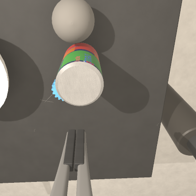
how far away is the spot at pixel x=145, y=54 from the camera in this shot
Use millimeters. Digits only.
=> 355
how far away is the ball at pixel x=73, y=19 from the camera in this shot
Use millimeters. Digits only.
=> 256
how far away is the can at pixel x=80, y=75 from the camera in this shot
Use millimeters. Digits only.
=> 237
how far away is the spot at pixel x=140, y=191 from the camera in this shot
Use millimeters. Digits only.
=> 1601
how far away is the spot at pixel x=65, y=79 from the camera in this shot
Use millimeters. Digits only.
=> 238
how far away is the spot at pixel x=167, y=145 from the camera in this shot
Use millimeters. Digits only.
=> 1356
